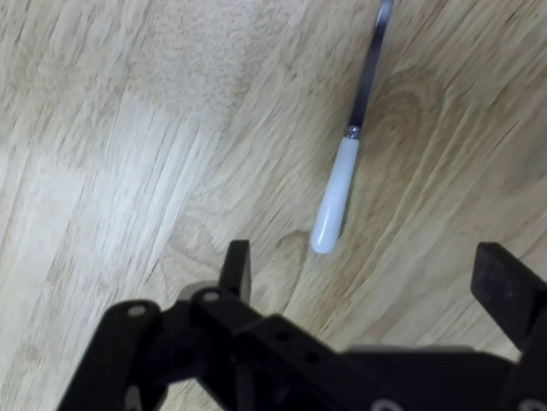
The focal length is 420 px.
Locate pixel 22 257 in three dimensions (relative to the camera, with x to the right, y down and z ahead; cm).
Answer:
(-14.4, 3.0, 24.5)

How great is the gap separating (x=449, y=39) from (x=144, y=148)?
150 millimetres

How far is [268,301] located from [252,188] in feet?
0.224

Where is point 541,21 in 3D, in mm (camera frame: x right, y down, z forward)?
(111, -76, 171)

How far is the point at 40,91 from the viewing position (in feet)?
0.677

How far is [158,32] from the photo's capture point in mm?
190

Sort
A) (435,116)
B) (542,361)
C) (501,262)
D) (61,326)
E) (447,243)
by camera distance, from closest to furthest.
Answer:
(542,361), (501,262), (435,116), (447,243), (61,326)

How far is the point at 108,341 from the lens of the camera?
9.8cm

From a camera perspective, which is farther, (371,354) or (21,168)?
(21,168)

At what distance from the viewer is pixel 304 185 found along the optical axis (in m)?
0.209

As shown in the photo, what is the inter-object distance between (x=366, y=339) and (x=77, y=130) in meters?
0.192

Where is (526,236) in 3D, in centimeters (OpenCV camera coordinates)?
(12.7, 1.6, 20.6)

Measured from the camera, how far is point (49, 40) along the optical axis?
0.197 metres

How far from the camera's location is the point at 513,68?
0.179 meters

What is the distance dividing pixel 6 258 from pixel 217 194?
134mm

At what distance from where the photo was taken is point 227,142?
8.08 inches

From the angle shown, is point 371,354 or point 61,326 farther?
point 61,326

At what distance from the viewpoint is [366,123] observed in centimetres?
19.4

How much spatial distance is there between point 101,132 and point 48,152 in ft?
0.106

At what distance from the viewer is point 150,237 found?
0.755ft

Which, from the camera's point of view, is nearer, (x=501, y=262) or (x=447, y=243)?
(x=501, y=262)

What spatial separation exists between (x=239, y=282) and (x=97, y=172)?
12.9 centimetres

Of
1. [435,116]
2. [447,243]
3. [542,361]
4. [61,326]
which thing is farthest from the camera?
[61,326]
